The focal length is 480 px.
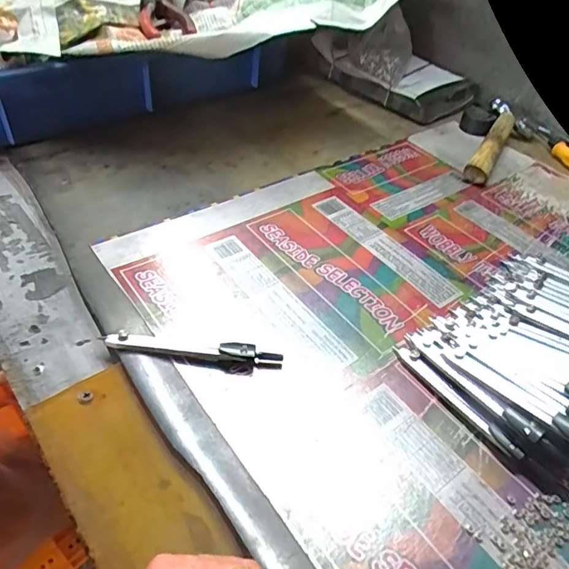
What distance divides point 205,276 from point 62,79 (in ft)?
0.817

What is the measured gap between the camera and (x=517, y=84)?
604 millimetres

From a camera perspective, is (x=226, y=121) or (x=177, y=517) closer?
(x=177, y=517)

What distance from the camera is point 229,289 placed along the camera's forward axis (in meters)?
0.360

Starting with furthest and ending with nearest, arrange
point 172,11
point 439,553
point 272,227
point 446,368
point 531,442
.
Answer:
1. point 172,11
2. point 272,227
3. point 446,368
4. point 531,442
5. point 439,553

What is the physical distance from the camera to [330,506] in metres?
0.247

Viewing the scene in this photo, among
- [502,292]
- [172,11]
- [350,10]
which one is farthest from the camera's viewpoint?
[172,11]

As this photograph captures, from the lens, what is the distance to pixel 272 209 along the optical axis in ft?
1.430

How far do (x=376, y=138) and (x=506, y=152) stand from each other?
148 mm

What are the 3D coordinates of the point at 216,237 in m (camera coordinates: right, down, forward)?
(-0.057, -0.039, 0.400)

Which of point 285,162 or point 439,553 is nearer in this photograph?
point 439,553

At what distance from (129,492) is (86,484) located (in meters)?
0.023

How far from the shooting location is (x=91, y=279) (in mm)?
355

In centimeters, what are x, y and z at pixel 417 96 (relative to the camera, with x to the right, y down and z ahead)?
(15.9, -22.4, 57.1)

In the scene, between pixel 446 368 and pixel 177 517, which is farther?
pixel 446 368

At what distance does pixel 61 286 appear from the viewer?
1.151ft

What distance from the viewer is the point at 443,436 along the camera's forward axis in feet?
0.936

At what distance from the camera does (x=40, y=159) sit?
1.521 feet

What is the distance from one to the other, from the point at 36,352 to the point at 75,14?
0.358 metres

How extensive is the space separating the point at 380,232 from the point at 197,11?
0.344 m

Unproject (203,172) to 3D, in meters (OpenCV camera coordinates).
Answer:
(-0.080, -0.112, 0.478)

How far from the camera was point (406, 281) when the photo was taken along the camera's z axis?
0.380 m

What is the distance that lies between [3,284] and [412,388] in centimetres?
29.6
